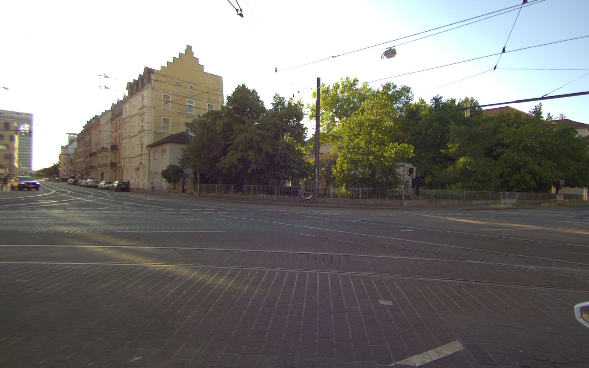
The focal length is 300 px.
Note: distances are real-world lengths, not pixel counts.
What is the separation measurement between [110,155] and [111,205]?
2379 inches

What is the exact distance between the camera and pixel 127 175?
55.1 m

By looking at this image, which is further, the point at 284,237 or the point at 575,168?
the point at 575,168

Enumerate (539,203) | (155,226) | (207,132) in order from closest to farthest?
(155,226), (207,132), (539,203)

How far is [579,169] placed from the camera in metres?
39.0

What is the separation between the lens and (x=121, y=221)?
33.0ft

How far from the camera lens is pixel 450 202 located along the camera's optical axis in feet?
94.6

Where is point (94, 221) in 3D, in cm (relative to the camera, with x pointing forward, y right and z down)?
(989, -660, 110)

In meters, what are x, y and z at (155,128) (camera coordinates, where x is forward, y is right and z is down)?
(46.96, -21.88, -8.62)

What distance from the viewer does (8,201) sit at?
1582 cm

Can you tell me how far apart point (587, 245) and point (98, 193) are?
3051 centimetres

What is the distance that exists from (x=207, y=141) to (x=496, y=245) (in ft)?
84.9

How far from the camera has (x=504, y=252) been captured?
288 inches

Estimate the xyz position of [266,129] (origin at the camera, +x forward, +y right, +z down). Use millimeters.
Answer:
(27897, -2783, -5012)

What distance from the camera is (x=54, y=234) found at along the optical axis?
763cm

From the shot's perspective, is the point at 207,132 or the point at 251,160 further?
the point at 207,132

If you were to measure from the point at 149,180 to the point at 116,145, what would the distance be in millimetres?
25340

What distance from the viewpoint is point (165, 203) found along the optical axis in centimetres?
1788

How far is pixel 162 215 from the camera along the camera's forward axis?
12.2m

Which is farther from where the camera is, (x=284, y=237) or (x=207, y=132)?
(x=207, y=132)

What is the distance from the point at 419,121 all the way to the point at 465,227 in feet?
143

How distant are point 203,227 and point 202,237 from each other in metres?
1.68

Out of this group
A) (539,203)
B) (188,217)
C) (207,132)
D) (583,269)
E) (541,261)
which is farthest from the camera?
(539,203)
